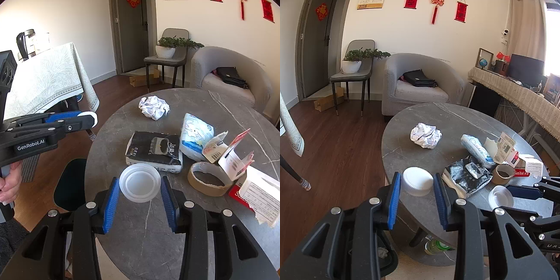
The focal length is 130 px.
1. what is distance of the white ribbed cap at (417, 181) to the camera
It's about 0.116 m away.
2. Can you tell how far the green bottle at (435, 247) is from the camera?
Estimated at 0.291 m.
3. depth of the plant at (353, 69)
The camera is 1.097 m from the plant at (353, 69).
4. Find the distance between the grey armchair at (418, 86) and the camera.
That's 1.189 m.
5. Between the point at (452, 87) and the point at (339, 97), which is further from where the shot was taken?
Farther: the point at (339, 97)
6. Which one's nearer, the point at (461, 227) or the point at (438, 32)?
The point at (461, 227) sits closer.
